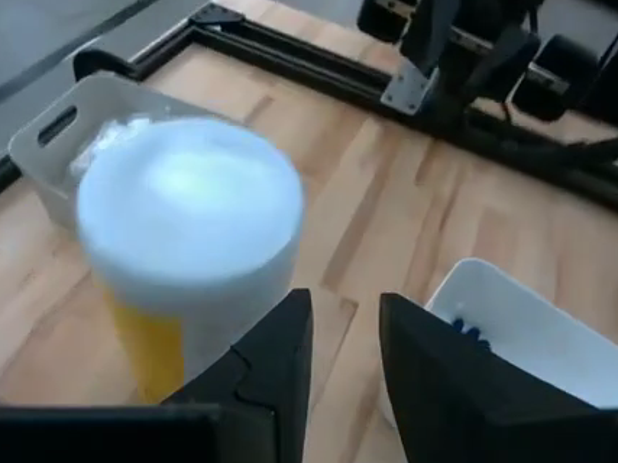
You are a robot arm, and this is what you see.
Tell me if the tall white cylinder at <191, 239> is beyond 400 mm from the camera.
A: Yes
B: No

B

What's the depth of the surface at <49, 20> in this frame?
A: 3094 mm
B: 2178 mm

B

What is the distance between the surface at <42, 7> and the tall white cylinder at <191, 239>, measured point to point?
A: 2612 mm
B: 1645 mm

A

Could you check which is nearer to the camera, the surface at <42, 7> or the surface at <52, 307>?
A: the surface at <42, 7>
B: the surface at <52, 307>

B

